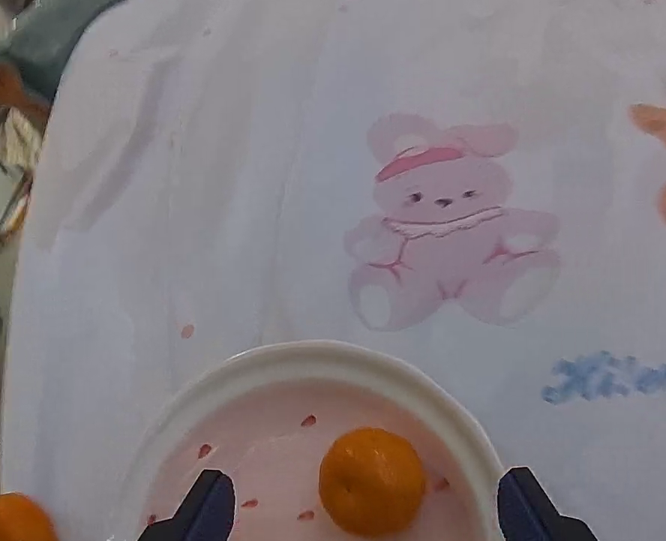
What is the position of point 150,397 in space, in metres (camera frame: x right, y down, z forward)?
(-0.108, 0.070, 0.249)

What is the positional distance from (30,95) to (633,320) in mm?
525

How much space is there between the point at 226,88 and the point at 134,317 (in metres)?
0.226

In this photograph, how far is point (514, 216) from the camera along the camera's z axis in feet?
0.734

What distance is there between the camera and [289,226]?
278 mm

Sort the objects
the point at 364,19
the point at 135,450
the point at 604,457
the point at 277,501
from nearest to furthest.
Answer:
the point at 604,457 → the point at 277,501 → the point at 135,450 → the point at 364,19

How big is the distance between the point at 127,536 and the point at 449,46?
1.270ft

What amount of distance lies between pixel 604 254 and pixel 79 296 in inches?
13.11

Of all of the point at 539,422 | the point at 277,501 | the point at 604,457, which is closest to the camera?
the point at 604,457

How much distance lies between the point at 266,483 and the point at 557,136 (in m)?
0.246

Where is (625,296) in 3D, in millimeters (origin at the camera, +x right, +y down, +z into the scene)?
(128, 6, 175)

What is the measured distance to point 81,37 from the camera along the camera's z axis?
16.29 inches

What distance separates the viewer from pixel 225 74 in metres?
0.409

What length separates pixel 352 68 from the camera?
338 mm

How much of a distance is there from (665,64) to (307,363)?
1.003ft

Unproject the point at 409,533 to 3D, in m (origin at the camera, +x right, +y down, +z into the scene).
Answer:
(0.030, 0.106, 0.164)

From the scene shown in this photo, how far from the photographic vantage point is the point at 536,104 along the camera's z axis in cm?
25.9

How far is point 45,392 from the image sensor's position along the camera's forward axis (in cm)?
26.1

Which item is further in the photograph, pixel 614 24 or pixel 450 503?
pixel 614 24

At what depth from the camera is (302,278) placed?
0.255m

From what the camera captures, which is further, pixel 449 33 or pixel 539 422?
pixel 449 33

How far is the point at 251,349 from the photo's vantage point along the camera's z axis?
0.243 m

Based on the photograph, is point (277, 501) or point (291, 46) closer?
point (277, 501)
